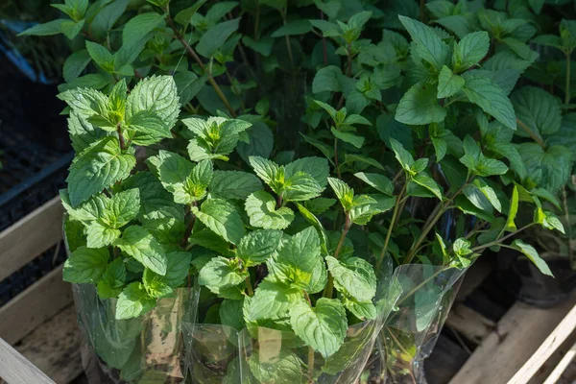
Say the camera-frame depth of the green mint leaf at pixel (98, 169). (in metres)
Approximately 0.820 m
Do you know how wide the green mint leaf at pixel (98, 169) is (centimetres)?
Approximately 3.2 cm
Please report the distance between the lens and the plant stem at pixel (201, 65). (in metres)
Approximately 0.958 m
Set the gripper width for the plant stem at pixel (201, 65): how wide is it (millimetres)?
Approximately 4 mm
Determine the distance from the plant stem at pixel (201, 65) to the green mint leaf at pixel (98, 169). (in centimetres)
Approximately 17.9 cm
